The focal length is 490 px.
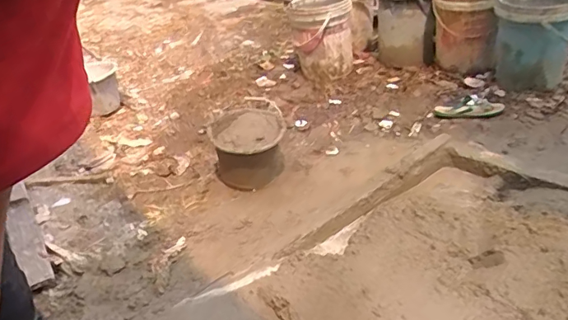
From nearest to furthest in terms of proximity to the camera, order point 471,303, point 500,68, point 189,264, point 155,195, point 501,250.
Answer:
point 471,303, point 501,250, point 189,264, point 155,195, point 500,68

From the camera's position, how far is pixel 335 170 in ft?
5.62

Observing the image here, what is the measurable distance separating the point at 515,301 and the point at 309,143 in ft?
3.58

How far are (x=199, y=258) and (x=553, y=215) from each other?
2.957 ft

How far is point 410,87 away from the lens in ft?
7.20

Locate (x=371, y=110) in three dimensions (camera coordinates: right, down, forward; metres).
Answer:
(0.356, -0.202, 1.984)

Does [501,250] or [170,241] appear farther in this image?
[170,241]

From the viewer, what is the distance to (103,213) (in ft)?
5.13

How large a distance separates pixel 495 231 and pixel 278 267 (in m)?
0.52

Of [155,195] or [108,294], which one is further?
[155,195]

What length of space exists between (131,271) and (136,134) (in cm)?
87.8

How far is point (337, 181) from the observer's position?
1.69 m

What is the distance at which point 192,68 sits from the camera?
105.93 inches

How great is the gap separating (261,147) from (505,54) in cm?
114.4

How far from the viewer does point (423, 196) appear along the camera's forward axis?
1.21m

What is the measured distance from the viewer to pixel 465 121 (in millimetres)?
1964

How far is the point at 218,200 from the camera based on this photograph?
1.59 meters

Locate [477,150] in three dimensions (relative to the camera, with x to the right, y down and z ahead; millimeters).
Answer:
(575, -28, 1456)

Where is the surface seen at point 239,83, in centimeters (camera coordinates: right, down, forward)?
(-21.8, -36.9, 237.1)

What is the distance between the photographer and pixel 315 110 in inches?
81.69

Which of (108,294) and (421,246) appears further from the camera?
(108,294)

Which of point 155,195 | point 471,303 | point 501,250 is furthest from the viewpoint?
point 155,195

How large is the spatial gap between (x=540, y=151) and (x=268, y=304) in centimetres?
135.4
